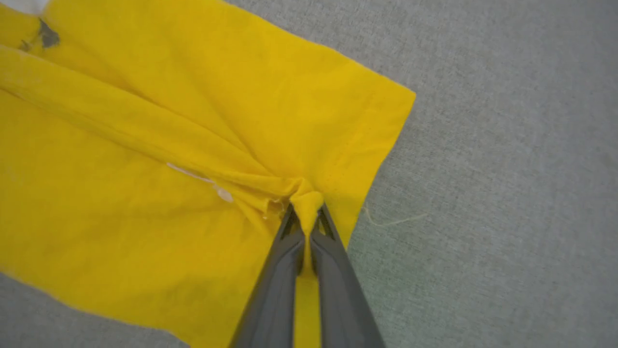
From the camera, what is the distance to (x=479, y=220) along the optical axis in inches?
4.69

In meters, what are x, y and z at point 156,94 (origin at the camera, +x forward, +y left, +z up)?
(0.101, 0.065, 0.034)

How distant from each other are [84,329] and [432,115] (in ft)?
0.628

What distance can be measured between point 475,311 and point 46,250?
7.73 inches

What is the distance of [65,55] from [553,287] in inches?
10.62

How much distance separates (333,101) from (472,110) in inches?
3.04

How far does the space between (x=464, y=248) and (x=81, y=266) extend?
0.172 metres

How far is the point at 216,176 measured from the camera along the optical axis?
0.099 meters

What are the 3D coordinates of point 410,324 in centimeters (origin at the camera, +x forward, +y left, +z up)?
(11.3, -4.9, -7.3)

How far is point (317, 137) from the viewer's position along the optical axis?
105 millimetres

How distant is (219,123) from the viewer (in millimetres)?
104

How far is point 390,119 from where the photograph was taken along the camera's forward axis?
0.110 meters

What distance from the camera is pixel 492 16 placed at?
0.137 meters

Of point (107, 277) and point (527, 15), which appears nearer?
point (107, 277)

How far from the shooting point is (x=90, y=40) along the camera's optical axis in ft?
0.319

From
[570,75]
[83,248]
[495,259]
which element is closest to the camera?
[83,248]

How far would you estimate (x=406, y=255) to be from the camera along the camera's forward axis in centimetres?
11.3

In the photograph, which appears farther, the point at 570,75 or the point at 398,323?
the point at 570,75

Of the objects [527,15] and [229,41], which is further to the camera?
[527,15]

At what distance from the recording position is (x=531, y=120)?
131 mm

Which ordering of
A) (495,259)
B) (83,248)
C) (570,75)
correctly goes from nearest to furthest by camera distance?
(83,248), (495,259), (570,75)

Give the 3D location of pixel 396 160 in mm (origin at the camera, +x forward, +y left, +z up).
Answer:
(115, -43, 6)

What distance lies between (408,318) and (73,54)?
0.638ft
